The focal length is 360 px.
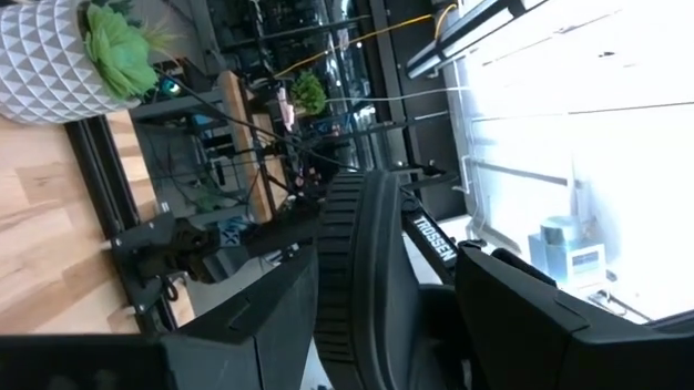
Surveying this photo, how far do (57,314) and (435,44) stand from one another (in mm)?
3605

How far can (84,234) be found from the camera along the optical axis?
1.638 feet

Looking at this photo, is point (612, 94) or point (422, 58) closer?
point (612, 94)

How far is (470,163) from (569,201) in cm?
187.9

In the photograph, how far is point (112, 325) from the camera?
511 mm

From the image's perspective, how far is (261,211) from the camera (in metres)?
1.790

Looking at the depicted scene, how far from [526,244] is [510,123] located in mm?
1334

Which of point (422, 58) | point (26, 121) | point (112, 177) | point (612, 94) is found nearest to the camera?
point (26, 121)

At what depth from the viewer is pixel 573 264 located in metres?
2.711

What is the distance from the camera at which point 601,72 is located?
251.5 cm

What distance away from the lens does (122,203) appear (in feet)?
1.890

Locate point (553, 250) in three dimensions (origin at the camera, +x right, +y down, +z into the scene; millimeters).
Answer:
(1667, 452, 2849)

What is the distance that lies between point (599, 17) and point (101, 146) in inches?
119.82

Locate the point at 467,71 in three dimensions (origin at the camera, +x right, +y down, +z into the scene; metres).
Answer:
(1.458, -1.498, 4.336)

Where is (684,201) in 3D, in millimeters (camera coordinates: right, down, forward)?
(2045, 37, 2124)

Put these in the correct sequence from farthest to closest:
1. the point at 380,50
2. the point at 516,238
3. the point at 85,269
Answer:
1. the point at 380,50
2. the point at 516,238
3. the point at 85,269

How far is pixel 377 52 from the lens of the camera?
488.6 cm

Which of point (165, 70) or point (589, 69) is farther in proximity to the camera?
point (589, 69)

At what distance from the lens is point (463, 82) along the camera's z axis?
449.6 centimetres

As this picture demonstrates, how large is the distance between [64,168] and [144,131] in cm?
188.1

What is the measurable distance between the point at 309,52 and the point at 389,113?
1.353 meters

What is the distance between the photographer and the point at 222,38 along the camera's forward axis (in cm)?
427.7

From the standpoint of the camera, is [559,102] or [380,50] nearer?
[559,102]
